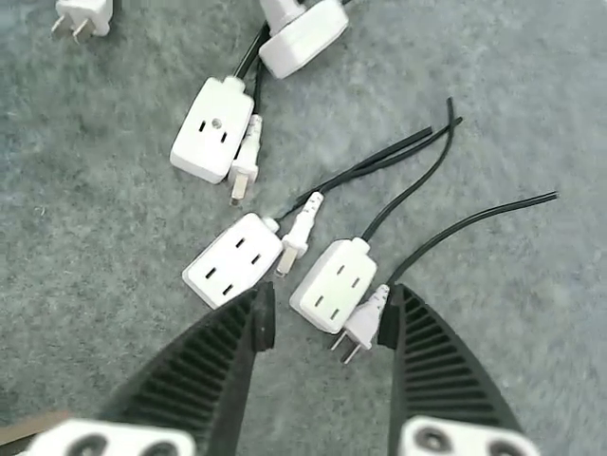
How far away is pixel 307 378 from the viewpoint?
0.804 ft

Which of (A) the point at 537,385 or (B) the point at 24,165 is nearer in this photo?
(B) the point at 24,165

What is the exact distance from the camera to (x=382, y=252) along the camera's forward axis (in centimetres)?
27.1

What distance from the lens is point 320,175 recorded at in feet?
0.850

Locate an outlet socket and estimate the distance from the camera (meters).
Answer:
(332, 283), 0.234 meters

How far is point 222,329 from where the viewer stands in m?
0.107

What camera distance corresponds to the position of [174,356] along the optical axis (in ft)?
0.316

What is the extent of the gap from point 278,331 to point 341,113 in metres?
0.138

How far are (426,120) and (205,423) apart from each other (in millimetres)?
257

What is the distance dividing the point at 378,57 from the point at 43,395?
26.8cm

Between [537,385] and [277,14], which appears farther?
[537,385]

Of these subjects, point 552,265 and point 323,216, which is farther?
point 552,265

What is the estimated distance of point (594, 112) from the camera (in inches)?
14.06

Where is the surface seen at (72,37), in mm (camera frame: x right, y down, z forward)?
(-122, -97, 217)

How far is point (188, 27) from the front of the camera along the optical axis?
9.41 inches

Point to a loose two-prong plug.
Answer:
(361,324)

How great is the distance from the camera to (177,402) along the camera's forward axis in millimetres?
86

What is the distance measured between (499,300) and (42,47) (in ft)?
1.026

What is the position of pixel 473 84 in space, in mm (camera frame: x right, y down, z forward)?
(116, -105, 311)
